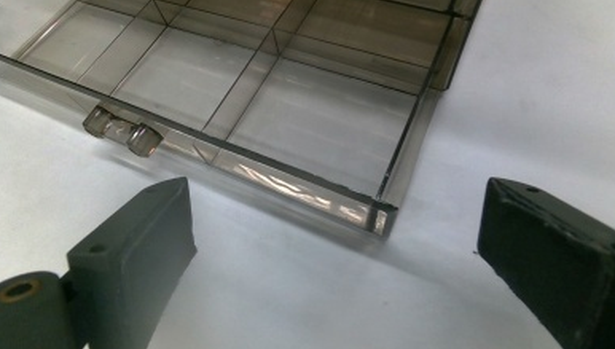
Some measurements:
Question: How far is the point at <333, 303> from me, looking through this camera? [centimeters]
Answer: roughly 11.7 cm

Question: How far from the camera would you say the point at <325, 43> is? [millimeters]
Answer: roughly 174 mm

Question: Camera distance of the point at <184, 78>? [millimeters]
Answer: roughly 173 mm

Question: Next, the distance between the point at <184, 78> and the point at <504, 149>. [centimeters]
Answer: roughly 15.0 cm

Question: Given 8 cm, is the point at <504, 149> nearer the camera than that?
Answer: no

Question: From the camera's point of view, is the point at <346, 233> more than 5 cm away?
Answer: yes

